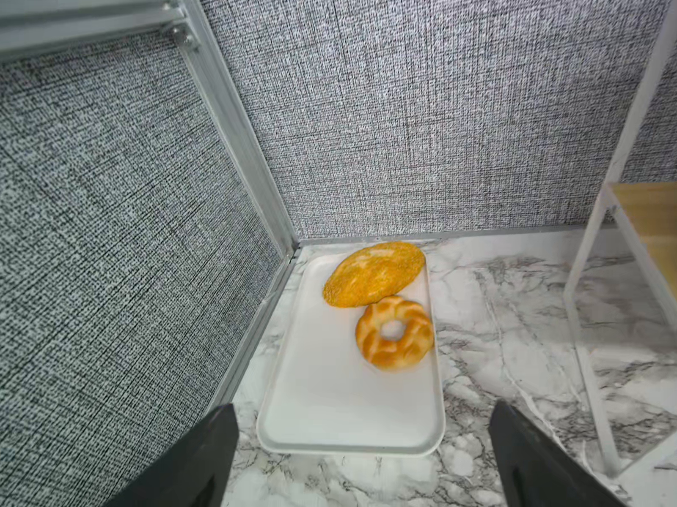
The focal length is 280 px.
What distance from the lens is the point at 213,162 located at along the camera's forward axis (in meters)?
0.50

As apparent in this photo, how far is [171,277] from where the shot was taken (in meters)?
0.44

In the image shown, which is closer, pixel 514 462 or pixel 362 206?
pixel 514 462

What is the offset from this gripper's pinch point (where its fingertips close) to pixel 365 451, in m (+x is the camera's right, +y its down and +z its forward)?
(0.022, 0.144, 0.200)

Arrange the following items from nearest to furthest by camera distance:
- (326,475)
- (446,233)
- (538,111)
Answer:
(326,475)
(538,111)
(446,233)

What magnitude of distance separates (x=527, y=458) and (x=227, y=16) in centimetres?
57.0

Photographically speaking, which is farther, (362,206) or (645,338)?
(362,206)

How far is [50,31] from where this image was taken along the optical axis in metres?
0.31

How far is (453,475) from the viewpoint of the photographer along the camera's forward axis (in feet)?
0.85

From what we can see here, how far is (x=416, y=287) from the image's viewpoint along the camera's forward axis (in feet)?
1.40

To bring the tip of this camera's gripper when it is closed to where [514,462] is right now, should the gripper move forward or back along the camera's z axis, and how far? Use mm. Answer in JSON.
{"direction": "back", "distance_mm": 19}

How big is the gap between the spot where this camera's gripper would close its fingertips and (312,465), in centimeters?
26.1

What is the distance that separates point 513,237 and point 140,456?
622mm

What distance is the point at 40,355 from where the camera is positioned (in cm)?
31.0

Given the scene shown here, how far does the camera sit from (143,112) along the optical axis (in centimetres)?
40.4

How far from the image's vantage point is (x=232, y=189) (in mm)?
533

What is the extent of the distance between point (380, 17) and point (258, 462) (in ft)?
1.79

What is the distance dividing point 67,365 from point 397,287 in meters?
0.40

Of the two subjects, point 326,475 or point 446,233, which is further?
point 446,233

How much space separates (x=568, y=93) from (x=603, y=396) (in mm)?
368

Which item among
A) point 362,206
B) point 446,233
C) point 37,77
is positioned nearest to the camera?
point 37,77

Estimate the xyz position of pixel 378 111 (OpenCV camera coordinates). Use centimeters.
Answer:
(6.6, -21.4, 45.6)

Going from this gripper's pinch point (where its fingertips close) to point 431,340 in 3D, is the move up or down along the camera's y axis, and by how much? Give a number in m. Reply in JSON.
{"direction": "down", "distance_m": 0.049}

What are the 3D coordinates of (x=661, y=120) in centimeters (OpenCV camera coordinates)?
(45.0, -17.5, 36.4)

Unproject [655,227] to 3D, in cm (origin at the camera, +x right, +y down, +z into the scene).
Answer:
(25.0, -2.0, 20.5)

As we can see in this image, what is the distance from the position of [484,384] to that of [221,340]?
41.4 centimetres

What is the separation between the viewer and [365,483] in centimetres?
27.5
